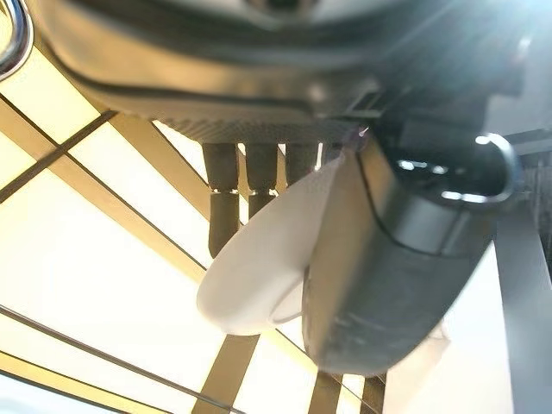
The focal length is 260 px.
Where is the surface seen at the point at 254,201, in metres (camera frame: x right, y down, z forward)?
(-0.019, -0.009, 0.149)

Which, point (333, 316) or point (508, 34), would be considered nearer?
point (508, 34)

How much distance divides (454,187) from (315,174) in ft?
0.148

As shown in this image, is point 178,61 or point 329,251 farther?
point 329,251

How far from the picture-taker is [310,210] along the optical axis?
0.085 metres

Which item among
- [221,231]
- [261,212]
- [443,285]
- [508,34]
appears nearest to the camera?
[508,34]

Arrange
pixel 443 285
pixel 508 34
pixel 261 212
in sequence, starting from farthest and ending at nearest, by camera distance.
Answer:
pixel 261 212 > pixel 443 285 > pixel 508 34

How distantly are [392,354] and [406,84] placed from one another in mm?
73

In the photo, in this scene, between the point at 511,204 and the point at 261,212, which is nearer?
the point at 511,204

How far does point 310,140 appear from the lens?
0.262 ft

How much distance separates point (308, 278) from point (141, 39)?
0.245 feet

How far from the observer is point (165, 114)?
0.061 meters

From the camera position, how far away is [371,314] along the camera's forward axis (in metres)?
0.071

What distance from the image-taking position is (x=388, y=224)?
0.056m

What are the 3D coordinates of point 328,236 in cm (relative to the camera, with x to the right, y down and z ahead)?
(1.1, 0.5, 7.3)

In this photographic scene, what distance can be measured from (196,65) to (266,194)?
0.104 metres

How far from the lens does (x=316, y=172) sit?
9.0cm

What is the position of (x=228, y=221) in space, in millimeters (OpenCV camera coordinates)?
(-32, 2, 142)

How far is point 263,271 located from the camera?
0.315 feet

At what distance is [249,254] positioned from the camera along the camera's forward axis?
0.312ft

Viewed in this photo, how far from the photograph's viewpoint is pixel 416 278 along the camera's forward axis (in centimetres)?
6.2

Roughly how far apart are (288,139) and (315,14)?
4.6 centimetres
